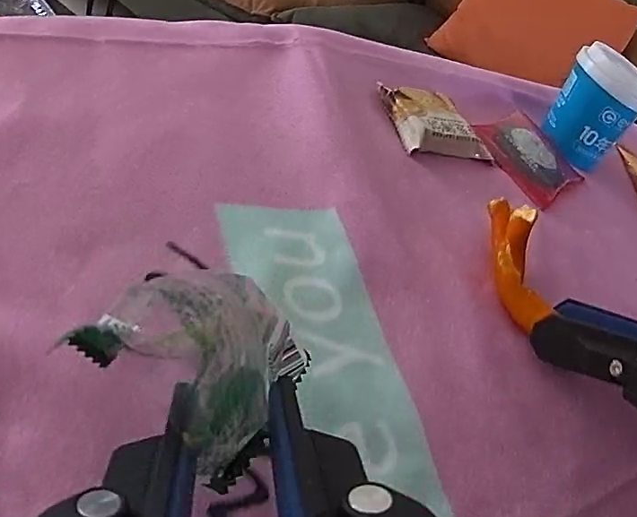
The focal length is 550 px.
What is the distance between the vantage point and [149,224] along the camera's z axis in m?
0.178

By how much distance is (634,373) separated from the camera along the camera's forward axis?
162mm

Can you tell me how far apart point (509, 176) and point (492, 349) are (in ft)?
0.411

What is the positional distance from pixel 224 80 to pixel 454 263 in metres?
0.133

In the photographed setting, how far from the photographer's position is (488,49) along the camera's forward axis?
119.3cm

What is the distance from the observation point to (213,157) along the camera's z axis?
21.0 cm

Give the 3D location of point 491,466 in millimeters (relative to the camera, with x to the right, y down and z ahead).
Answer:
(58, 67, 166)

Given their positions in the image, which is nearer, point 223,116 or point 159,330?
point 159,330

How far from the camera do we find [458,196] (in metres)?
0.255

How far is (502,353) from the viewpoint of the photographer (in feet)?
0.658

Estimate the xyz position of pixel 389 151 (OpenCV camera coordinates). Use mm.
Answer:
(34, -49, 254)

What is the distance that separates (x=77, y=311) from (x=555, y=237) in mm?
230

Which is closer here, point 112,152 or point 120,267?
point 120,267

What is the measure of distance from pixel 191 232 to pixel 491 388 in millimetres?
118

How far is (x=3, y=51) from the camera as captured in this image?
20.7cm

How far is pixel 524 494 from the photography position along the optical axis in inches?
6.45

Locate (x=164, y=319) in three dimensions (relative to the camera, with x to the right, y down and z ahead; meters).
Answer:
(-0.029, 0.012, 0.102)

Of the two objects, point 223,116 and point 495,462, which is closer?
point 495,462

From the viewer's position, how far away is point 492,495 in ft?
0.524

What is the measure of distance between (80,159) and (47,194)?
0.074 ft

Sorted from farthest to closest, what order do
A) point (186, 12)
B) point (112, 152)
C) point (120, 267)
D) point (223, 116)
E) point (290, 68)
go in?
point (186, 12), point (290, 68), point (223, 116), point (112, 152), point (120, 267)

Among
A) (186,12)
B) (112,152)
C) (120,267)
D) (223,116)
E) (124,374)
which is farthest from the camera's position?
(186,12)

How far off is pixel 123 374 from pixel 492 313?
14.1 centimetres
